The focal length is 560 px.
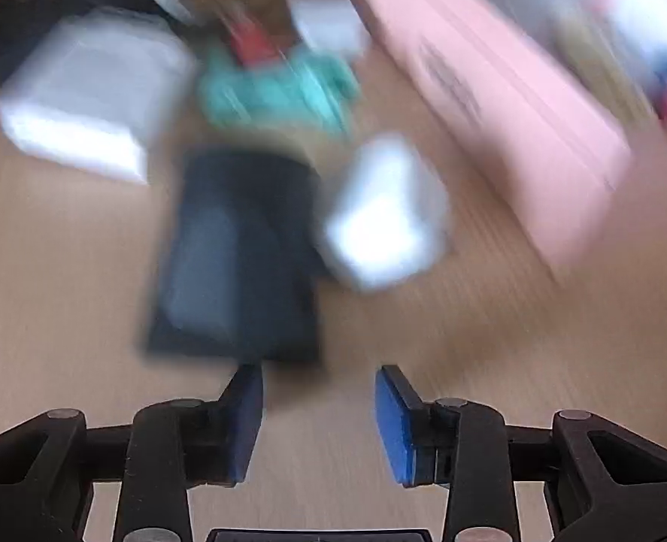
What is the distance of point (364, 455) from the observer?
0.167 meters

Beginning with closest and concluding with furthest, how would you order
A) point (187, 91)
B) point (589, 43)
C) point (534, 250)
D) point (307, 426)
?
point (307, 426)
point (534, 250)
point (187, 91)
point (589, 43)

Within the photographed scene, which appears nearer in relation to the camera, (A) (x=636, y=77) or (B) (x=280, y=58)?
(B) (x=280, y=58)

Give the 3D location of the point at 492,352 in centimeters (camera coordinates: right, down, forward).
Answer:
(5.6, 2.9, 19.2)

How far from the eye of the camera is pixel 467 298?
206 millimetres

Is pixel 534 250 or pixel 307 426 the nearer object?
pixel 307 426

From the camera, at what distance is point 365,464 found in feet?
0.542

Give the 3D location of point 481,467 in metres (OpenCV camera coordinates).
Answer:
(0.023, 0.030, 0.081)

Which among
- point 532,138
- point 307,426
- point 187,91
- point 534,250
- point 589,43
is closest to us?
point 307,426

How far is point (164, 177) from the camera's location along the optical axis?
0.756 feet

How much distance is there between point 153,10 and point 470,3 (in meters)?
0.160

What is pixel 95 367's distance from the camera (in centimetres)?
17.6

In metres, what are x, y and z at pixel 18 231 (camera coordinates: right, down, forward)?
(-0.130, -0.015, 0.206)

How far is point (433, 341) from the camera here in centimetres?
19.4

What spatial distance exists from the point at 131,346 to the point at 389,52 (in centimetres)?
21.5

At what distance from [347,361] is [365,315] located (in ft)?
0.065

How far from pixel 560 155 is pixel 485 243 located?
50 mm

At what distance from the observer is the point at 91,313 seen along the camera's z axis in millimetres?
188

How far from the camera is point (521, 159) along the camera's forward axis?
21.0 cm

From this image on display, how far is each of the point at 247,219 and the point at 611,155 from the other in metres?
0.120

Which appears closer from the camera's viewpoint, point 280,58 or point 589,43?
point 280,58

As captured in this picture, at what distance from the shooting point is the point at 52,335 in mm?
181

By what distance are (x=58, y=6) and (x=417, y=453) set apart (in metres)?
0.288
